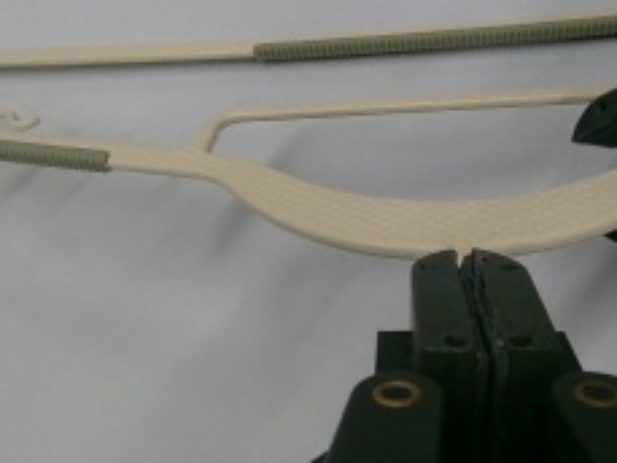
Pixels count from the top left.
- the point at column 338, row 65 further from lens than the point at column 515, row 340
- yes
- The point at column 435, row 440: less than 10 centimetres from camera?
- yes
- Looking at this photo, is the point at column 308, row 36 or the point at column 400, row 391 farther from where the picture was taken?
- the point at column 308, row 36
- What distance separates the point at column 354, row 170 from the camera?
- 20.5 centimetres
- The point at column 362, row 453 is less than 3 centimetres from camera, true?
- no
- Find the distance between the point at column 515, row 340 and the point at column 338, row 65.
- 16.8 centimetres
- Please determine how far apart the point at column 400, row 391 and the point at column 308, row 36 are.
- 18.6 centimetres
